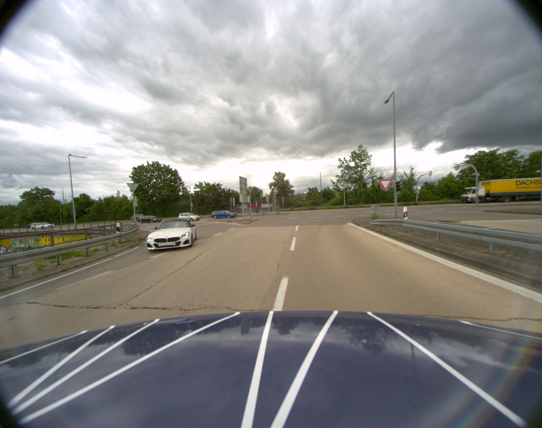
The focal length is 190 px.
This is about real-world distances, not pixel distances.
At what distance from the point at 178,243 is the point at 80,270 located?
313 centimetres

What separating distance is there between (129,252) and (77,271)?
126 inches

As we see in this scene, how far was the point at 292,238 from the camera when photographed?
1031 centimetres

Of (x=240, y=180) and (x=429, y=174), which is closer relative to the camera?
(x=240, y=180)

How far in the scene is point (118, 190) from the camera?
6825 centimetres

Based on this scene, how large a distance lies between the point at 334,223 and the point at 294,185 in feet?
111

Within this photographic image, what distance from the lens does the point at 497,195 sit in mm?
34519

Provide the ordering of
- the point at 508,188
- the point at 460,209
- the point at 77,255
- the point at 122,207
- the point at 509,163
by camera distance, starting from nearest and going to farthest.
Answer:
the point at 77,255
the point at 460,209
the point at 508,188
the point at 509,163
the point at 122,207

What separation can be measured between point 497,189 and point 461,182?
5740 millimetres

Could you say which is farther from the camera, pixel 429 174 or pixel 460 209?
pixel 429 174

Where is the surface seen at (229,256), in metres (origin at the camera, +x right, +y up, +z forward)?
(-1.65, -1.57, 7.45)

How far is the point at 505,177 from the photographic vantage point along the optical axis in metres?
36.6

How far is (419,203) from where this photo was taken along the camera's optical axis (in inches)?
1586

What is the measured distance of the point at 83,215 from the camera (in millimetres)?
61559

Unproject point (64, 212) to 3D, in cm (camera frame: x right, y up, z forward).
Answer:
(-6735, 125, 6170)

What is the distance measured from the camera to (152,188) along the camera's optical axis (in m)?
49.8

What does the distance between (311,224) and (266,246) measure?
875 cm

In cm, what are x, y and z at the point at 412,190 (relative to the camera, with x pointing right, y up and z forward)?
(3177, 571, 4305)

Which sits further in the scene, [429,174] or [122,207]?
[122,207]

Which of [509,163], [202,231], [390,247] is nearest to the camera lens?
[390,247]

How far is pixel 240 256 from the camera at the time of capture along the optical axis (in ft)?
24.0

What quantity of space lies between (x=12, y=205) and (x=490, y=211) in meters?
124

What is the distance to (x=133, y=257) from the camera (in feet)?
26.6
